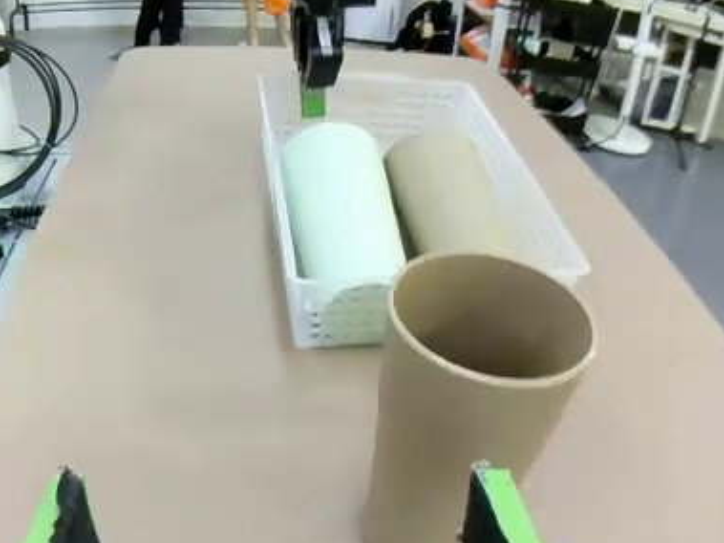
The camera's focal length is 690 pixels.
Relative to the camera, point (598, 12) sits at a depth of 2.8 meters.
The estimated distance from point (394, 12) to point (667, 119) is 1.6 meters.
The real-world distance between point (333, 538) and point (598, 12) is approximately 3.0 meters.
The real-world distance between point (413, 4) and point (255, 406) is approximately 3.8 meters.
The z-distance from the camera to point (667, 119) is 3.4 meters.
From the viewpoint, point (394, 12) is farther than point (333, 538) by approximately 3.5 meters.
The distance from the camera to point (413, 4) is 3.8 meters.
